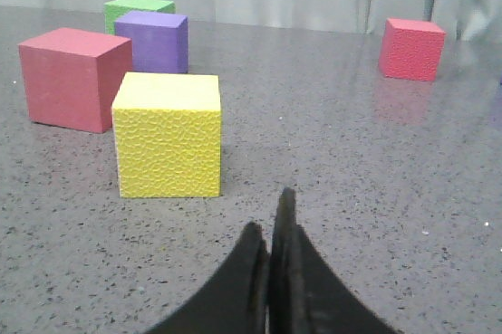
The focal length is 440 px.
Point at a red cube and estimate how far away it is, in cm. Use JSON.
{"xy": [74, 68], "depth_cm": 32.3}
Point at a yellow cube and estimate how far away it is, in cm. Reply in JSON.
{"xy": [165, 113], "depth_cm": 25.0}
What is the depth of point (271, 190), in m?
0.29
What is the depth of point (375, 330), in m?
0.07
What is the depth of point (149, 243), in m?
0.24
